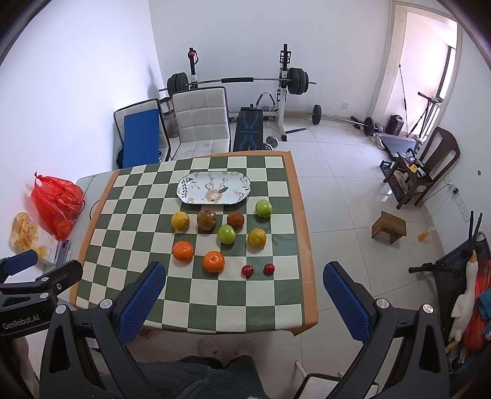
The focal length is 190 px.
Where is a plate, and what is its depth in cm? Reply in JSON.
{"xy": [198, 187], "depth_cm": 71.4}
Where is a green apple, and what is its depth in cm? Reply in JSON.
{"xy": [226, 233], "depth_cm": 56.2}
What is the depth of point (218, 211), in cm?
65.8
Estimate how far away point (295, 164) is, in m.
1.837
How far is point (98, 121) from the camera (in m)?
0.938
